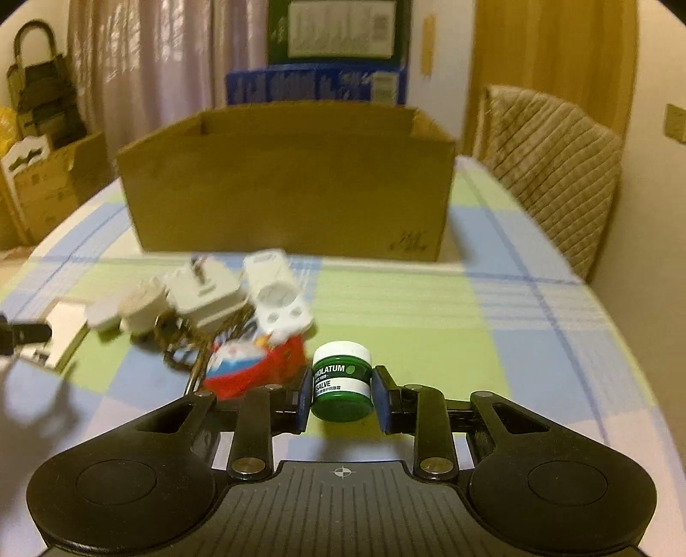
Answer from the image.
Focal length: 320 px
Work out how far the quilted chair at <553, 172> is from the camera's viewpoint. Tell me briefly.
Depth: 23.1 inches.
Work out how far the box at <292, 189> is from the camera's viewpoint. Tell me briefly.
Depth: 10.8 inches.
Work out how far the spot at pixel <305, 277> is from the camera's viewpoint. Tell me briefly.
Depth: 11.8 inches.
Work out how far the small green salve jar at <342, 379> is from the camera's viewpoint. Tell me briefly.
Depth: 4.9 inches.
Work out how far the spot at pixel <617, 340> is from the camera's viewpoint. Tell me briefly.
Depth: 9.1 inches.
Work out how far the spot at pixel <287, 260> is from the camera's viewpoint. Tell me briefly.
Depth: 12.6 inches.
